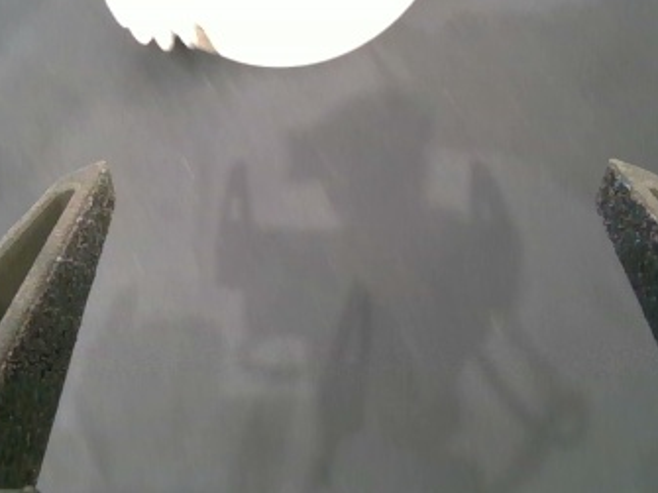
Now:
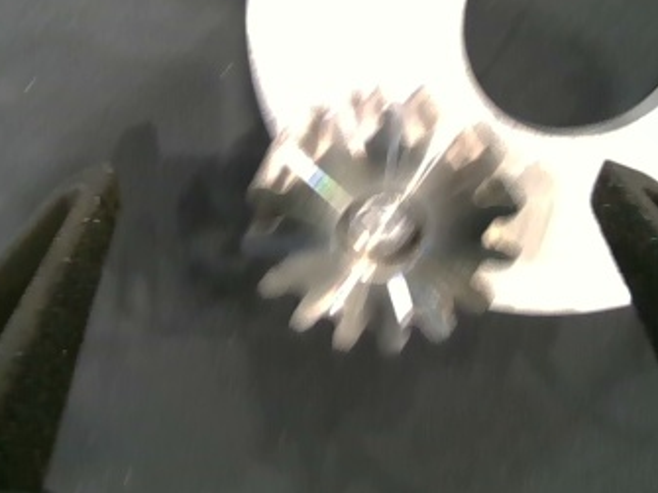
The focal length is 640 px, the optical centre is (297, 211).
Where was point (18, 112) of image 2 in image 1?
[5, 8]
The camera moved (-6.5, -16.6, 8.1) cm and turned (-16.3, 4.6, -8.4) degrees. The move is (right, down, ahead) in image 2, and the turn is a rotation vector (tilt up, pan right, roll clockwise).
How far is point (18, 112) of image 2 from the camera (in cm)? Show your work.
In image 1: (5, 8)
Lens distortion: small
Corrected for the turn = (5, 8) rotated by (16.3, -4.6, 8.4) degrees = (-59, -291)
Disparity in y = -291 - 112 = -403 px
Pixels from centre = -291 - 211 = -502 px
Depth = (focal length * move down - pixels from centre * move ahead) / disparity = (640 * (-16.6) - (-502) * 8.1) / (-403) = (-10624 - (-4066.2)) / (-403) = -6557.8 / (-403) = 16.3 cm
